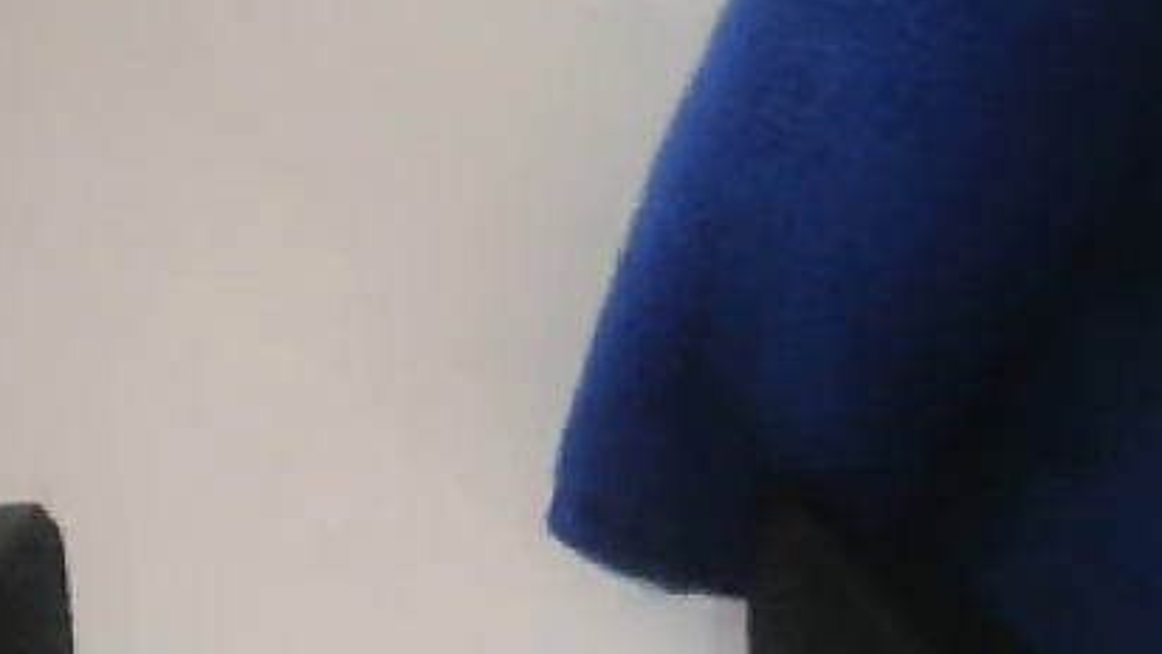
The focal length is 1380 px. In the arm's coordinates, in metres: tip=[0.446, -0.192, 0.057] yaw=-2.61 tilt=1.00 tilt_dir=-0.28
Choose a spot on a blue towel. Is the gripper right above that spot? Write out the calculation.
Blue towel: pixel (954, 277)
Spot straight below the gripper: (718, 612)
Error right in the image ≈ 0.041 m
Error up in the image ≈ 0.025 m
Image right, in the arm's axes = (cos(yaw), sin(yaw)) = (cos(-2.61), sin(-2.61)) = (-0.862, -0.507)
Image up, in the arm's axes = (-sin(yaw), cos(yaw)) = (0.507, -0.862)
Move = error right × image right + error up × image up = 0.041 × (-0.862, -0.507) + 0.025 × (0.507, -0.862) = (-0.023, -0.042) m
Goal = tip + move = (0.446, -0.192) + (-0.023, -0.042) = (0.423, -0.234) m
Length of the move = √((-0.023)² + (-0.042)²) = 0.048 m
Lined up (within 0.02 m)? 0.048 ≥ 0.02, so no
